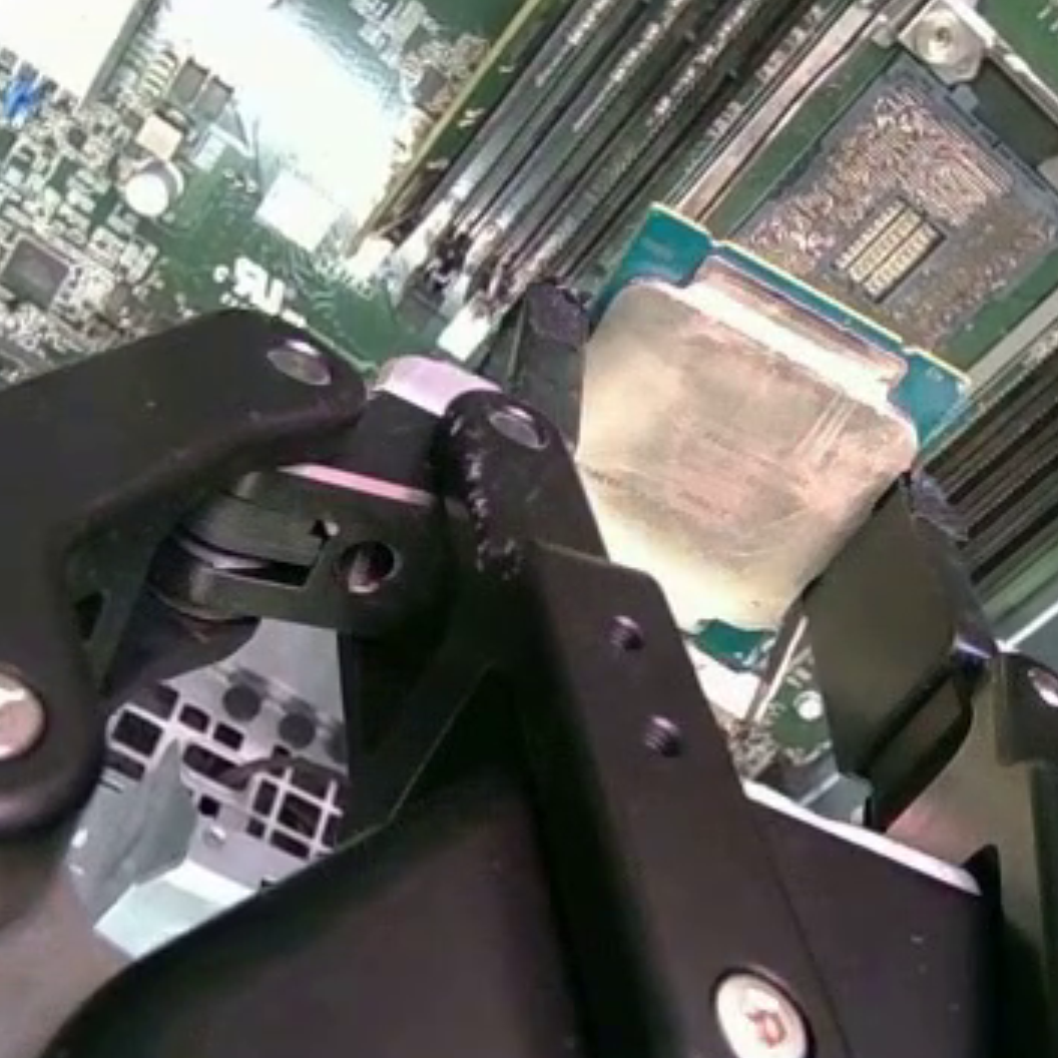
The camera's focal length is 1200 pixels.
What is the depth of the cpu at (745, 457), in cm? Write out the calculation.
Physical size ≈ 4.1 cm
Opposite edges: (583, 360), (859, 525)
Apparent size = √((859 - 583)² + (525 - 360)²) = 322 px
Distance from the camera = focal length × physical size / apparent size = 1200 × 4.1 / 322 = 15.3 cm
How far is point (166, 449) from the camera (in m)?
0.085
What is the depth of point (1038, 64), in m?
0.217
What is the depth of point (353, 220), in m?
0.235
